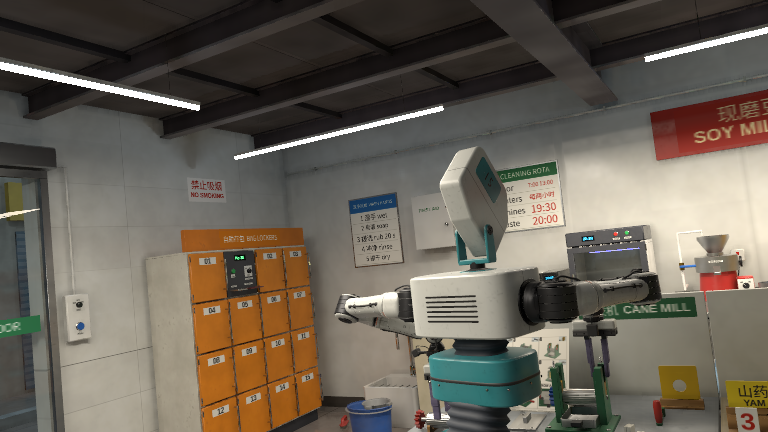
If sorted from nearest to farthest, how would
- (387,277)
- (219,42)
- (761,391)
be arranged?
(761,391), (219,42), (387,277)

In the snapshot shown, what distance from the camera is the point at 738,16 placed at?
3.602 meters

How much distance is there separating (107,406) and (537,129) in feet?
12.254

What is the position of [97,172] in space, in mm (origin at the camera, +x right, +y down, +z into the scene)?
(-2022, -307, 4115)

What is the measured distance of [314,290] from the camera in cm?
571.2

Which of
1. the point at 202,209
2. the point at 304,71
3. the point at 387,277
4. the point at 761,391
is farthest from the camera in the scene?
the point at 387,277

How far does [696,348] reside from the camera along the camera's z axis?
2.029m

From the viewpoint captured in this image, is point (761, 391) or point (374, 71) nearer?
point (761, 391)

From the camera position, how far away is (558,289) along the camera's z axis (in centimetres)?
137.4

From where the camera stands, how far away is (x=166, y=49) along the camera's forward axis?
2.995 m

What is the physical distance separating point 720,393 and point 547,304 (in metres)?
1.050

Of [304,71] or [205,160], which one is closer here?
[304,71]

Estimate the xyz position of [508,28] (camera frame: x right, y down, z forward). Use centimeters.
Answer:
(56.2, -84.6, 263.1)

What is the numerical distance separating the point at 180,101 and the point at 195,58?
235mm

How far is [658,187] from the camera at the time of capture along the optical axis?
4191 mm

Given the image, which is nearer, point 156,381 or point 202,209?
point 156,381

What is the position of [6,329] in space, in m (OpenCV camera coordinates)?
(-2.219, 0.667, 3.427)

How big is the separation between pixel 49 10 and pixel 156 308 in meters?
2.301

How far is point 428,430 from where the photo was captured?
193.4 cm

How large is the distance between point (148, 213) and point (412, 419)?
2.600m

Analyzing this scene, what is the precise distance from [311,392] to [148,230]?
1958 mm

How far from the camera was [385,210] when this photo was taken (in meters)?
5.303

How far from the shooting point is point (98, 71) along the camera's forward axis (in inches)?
133.61
